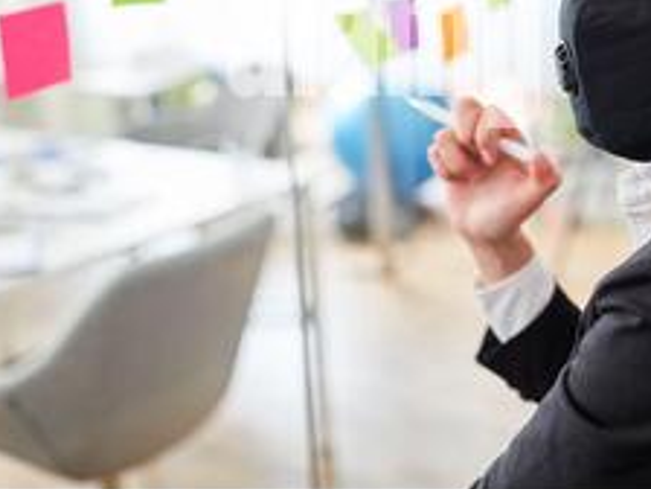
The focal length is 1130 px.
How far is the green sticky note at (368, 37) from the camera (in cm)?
159.1
